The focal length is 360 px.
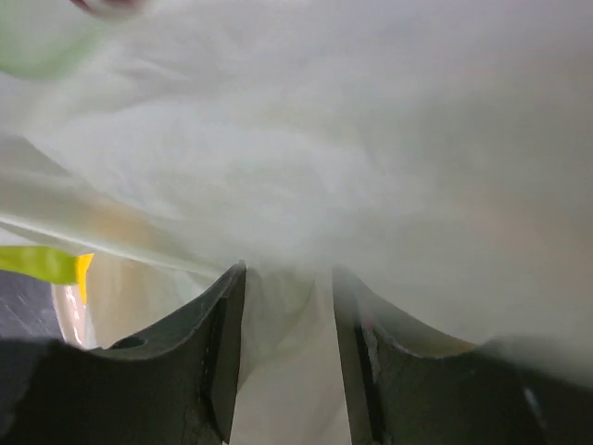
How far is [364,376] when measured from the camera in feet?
0.280

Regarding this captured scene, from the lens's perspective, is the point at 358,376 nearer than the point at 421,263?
Yes

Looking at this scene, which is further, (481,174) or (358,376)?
(481,174)

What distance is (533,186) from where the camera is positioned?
20.9 centimetres

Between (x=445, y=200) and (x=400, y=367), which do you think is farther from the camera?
(x=445, y=200)

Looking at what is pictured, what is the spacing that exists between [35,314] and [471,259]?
17.18 inches

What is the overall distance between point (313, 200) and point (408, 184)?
0.210ft

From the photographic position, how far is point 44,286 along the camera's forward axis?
15.14 inches

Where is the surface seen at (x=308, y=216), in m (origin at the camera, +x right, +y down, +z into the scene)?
(0.009, -0.005, 0.254)

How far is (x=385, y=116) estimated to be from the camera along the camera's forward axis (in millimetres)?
238

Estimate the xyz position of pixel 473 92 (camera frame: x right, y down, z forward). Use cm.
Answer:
(10.8, -7.9, 21.6)

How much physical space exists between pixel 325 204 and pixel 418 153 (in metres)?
0.069

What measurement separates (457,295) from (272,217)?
13.2 centimetres

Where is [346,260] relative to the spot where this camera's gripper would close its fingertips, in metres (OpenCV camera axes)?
(0.038, 0.005, 0.104)

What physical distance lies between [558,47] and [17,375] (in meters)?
0.264

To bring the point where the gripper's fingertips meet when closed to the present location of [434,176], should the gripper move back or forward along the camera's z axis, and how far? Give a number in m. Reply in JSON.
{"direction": "forward", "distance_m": 0.080}

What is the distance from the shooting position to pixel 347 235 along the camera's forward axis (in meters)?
0.251

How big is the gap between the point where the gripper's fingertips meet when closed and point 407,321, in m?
0.068

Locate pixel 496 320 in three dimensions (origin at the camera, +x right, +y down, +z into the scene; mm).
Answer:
(124, 59, 220)

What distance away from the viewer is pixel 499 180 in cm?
21.5

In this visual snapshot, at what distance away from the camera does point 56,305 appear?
1.167ft

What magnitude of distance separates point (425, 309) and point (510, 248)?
6.3cm

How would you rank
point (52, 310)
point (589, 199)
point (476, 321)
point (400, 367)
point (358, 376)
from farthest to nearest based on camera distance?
point (52, 310)
point (476, 321)
point (589, 199)
point (358, 376)
point (400, 367)

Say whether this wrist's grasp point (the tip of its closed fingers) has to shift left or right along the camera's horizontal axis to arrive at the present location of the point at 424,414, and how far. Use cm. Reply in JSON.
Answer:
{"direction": "right", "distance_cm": 2.2}

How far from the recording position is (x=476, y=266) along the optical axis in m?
0.223

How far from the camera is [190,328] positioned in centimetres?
8.3

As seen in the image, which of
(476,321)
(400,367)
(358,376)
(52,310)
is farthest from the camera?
(52,310)
